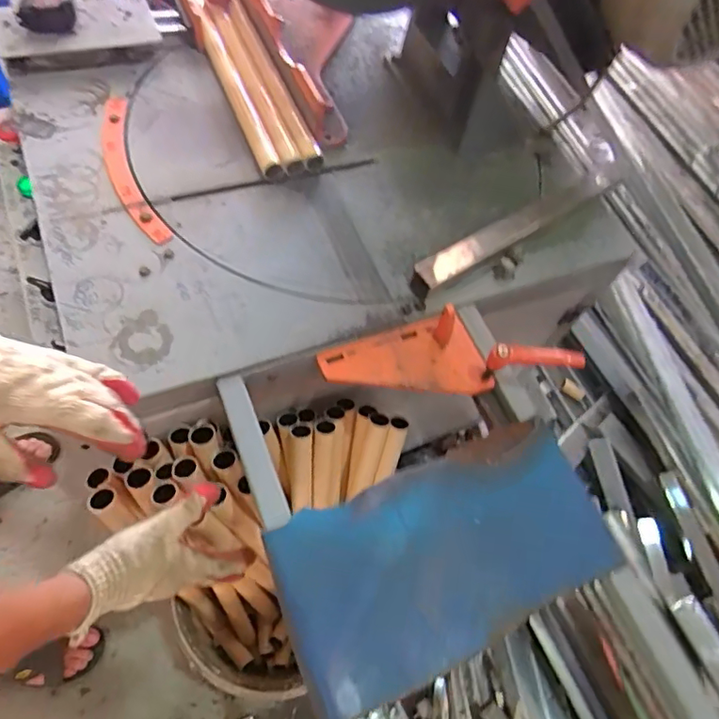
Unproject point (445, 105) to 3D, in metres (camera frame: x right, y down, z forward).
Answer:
(0.122, -0.359, 0.762)

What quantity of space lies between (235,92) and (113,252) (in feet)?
0.967

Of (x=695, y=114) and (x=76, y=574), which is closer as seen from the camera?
(x=76, y=574)

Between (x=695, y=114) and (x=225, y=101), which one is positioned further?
(x=695, y=114)

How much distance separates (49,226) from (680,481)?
45.87 inches

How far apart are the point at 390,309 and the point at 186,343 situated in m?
0.227

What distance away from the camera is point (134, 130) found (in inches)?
27.39

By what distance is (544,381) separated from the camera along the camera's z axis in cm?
128.2

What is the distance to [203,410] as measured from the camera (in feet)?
1.971

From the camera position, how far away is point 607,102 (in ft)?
5.077

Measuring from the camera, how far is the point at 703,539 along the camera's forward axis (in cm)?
104.1

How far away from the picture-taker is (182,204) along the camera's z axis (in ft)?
2.124

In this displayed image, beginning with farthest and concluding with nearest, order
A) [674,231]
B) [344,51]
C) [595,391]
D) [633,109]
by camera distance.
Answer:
[633,109], [674,231], [595,391], [344,51]

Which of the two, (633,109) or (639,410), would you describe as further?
(633,109)

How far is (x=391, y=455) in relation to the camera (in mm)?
674

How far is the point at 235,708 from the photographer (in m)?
0.985

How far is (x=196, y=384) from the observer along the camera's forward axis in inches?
21.62

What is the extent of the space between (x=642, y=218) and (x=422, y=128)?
97.9cm

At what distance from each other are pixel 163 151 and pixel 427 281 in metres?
0.381

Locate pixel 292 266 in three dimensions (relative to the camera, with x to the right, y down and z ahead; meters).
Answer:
(-0.078, -0.108, 0.629)

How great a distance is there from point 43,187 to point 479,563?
0.635 meters

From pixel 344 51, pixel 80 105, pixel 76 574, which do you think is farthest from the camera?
pixel 344 51

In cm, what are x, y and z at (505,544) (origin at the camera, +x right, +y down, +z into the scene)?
(13.7, 17.3, 50.6)
